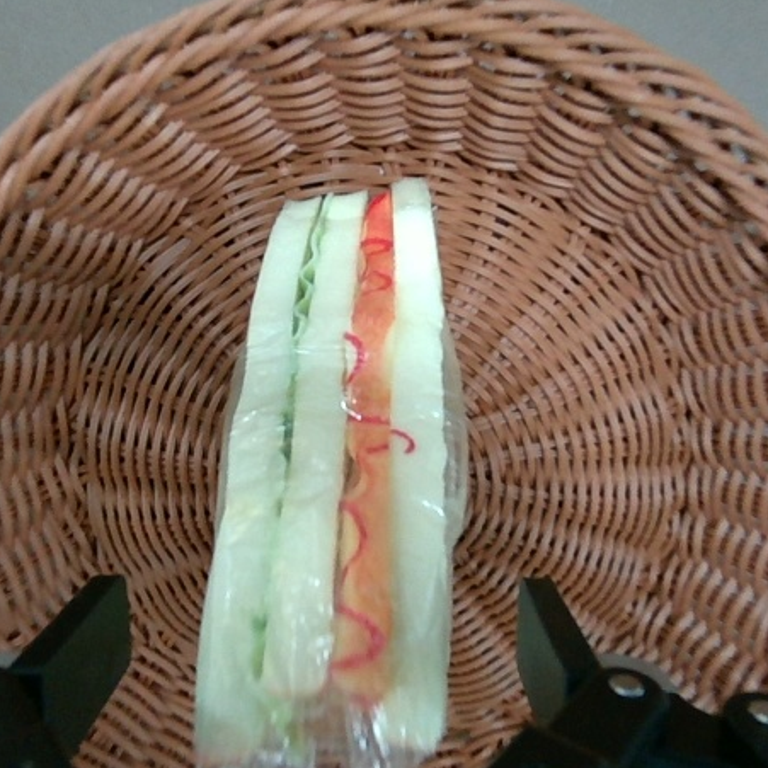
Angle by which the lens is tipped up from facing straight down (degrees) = 12
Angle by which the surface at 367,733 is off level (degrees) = 8
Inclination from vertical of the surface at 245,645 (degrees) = 50
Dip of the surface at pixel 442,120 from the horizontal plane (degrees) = 65
